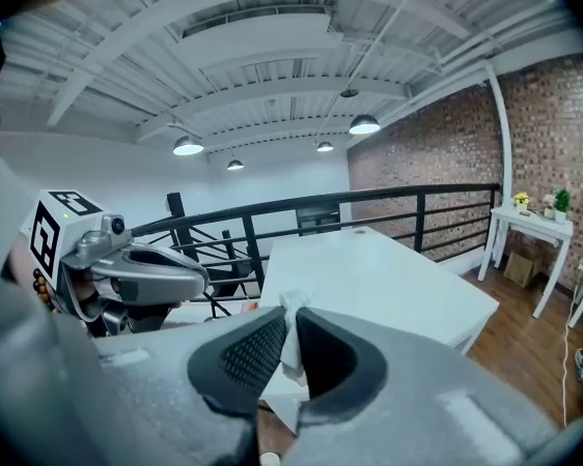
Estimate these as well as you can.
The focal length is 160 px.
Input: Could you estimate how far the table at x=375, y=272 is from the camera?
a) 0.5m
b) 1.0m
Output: a
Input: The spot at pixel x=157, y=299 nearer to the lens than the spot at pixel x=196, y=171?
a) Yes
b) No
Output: a
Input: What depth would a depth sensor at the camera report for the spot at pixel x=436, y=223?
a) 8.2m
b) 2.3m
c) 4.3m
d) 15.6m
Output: b
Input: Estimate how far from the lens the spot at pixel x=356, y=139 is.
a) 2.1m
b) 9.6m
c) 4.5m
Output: c
